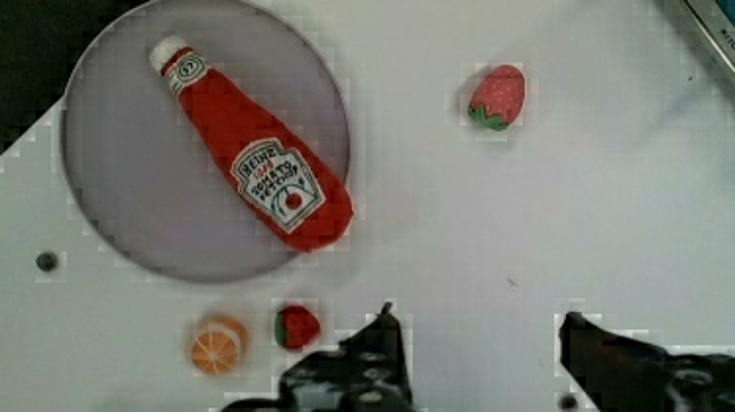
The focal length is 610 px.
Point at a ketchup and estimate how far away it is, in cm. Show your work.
Position in the image: (289, 189)
Opposite edges: (153, 51), (338, 236)
Size in pixels = sqrt((338 - 153)^2 + (236 - 51)^2) = 262 px
Actual size ≈ 21.6 cm
Depth = focal length * actual size / size in pixels = 610 * 21.6 / 262 = 50.3 cm
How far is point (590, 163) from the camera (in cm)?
56.0
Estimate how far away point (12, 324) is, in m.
0.54
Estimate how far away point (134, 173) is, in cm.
53.4
